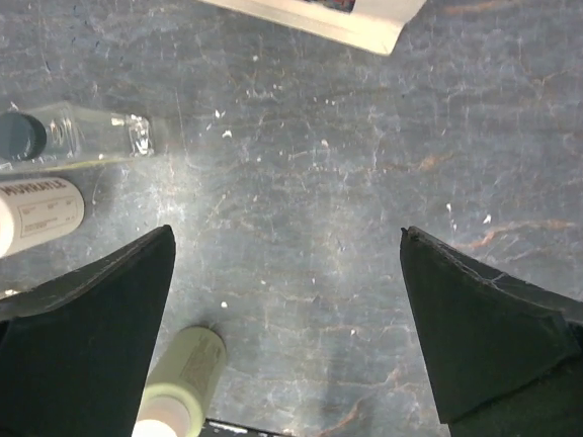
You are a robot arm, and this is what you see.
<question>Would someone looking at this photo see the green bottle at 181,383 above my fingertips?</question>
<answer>No</answer>
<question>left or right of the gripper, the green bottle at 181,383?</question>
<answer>Left</answer>
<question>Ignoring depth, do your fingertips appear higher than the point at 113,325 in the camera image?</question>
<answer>Yes</answer>
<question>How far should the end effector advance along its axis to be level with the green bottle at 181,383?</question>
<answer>About 0.012 meters</answer>
